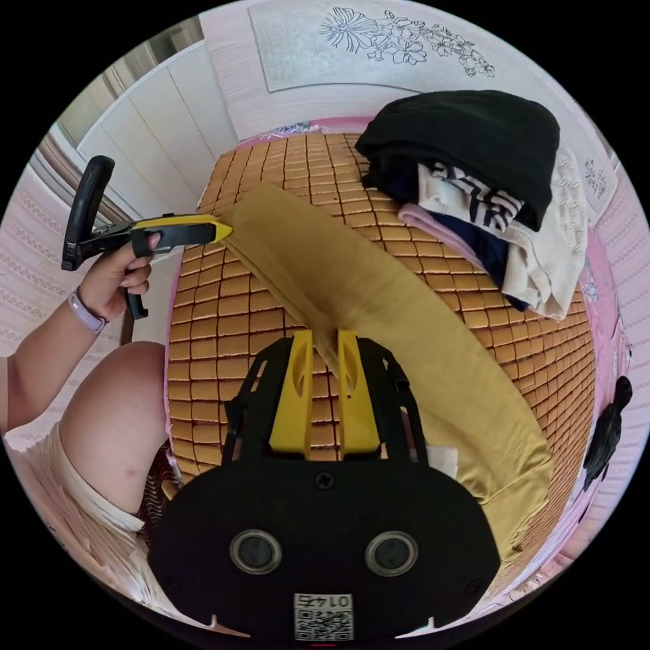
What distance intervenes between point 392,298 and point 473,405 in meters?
0.174

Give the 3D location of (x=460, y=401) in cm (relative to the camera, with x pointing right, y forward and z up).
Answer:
(16.5, 19.2, -8.3)

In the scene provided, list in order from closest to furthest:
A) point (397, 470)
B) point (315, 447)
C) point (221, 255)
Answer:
point (397, 470)
point (315, 447)
point (221, 255)

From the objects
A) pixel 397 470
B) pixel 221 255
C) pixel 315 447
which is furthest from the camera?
pixel 221 255

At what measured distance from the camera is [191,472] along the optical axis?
0.584 ft

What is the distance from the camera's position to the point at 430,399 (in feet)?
0.642

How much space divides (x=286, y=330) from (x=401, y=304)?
0.140 m

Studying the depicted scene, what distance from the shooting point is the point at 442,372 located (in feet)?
0.657

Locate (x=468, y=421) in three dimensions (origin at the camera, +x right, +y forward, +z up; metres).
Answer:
(0.180, 0.185, -0.110)

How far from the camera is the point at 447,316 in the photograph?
21.4 centimetres

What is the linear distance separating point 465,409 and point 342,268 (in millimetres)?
237

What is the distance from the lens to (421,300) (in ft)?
0.718

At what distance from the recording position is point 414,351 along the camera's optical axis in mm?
206

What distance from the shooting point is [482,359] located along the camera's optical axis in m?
0.200

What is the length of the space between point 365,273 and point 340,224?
89mm

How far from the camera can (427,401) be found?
19.5 cm

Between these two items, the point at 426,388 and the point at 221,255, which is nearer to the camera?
the point at 426,388

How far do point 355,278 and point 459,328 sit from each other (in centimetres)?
14.9

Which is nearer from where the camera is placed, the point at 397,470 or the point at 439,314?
the point at 397,470

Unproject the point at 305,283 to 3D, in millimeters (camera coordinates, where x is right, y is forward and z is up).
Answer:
(-26, 230, 62)

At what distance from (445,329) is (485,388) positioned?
0.099 metres

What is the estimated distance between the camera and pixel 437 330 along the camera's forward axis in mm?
211
